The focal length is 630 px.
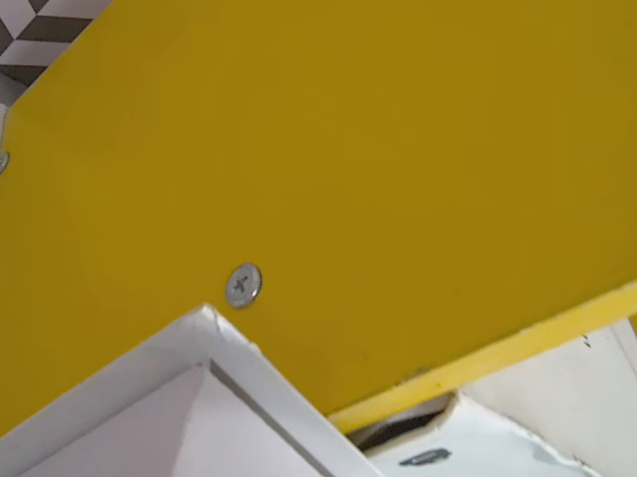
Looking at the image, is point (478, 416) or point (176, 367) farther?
point (478, 416)

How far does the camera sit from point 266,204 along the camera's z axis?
6.41 inches

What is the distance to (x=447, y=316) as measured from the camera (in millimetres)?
123

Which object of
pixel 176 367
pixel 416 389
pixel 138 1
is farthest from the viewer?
pixel 138 1

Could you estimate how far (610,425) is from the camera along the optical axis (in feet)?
0.760

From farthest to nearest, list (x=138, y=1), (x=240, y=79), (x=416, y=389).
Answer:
(x=138, y=1), (x=240, y=79), (x=416, y=389)

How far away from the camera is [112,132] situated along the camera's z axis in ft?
0.747

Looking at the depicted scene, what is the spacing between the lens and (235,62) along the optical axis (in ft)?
0.642

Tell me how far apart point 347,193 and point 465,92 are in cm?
3.2

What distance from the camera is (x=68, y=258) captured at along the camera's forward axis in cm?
21.5

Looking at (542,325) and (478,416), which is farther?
(478,416)

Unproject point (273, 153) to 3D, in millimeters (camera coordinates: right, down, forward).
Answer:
(-13, -21, 169)

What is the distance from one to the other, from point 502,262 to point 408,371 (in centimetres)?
2.5

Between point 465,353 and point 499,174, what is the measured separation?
0.033 m

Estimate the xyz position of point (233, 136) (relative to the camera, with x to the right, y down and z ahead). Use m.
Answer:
(-0.025, -0.028, 0.182)

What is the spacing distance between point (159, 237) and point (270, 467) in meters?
0.097

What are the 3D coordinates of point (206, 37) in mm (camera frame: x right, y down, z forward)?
(-39, -65, 212)

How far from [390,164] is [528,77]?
0.104 feet

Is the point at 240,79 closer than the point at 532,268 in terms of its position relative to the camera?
No

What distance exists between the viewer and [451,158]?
13.4 cm

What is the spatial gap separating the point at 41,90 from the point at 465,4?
0.216 meters

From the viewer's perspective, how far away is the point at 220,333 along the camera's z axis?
10.1 cm

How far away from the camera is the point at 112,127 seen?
229 mm
